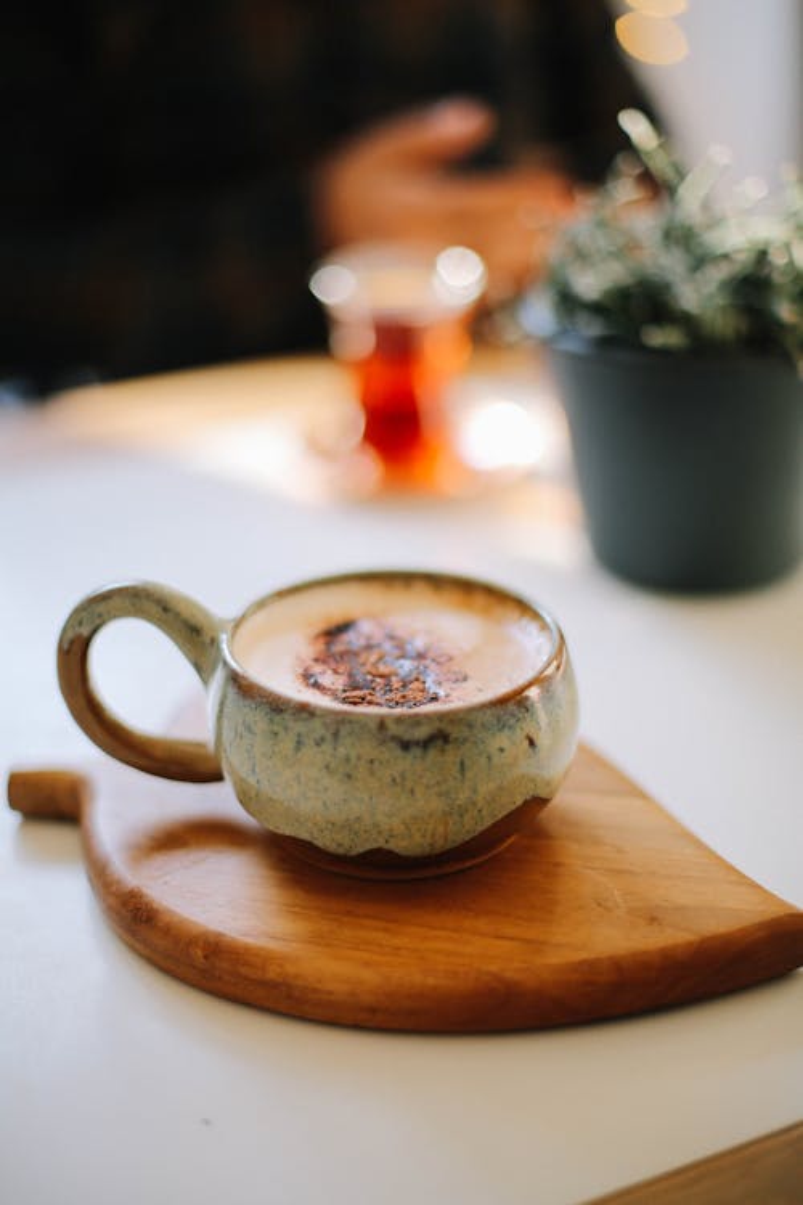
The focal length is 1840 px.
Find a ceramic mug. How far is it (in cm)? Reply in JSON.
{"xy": [371, 735], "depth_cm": 45.2}
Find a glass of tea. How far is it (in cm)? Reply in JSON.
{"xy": [400, 346], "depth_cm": 80.7}
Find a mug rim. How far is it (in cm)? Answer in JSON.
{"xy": [379, 710], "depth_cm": 45.4}
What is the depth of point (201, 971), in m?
0.458
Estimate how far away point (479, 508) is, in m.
0.776
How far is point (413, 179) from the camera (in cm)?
114.0
